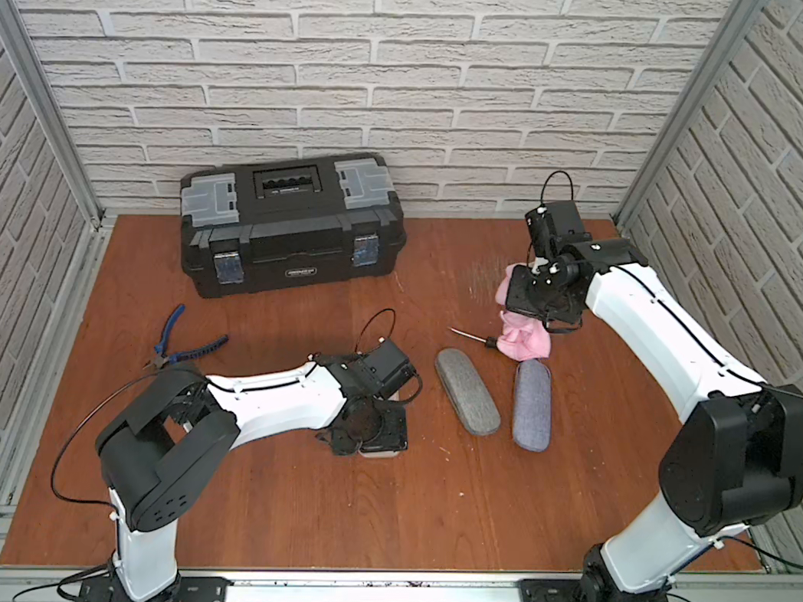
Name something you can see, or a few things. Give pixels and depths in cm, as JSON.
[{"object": "black plastic toolbox", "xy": [286, 224], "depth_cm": 97.4}]
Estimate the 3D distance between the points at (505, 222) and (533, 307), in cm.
47.9
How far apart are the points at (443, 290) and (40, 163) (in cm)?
81.4
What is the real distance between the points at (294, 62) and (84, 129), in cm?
44.9
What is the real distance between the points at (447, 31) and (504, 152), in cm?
30.4
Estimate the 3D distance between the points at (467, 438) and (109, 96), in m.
0.893
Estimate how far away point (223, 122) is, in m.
1.095
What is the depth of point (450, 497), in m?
0.857
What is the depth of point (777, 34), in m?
0.848
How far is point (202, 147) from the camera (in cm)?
113.9
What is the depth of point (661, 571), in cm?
59.0
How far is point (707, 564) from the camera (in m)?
0.801
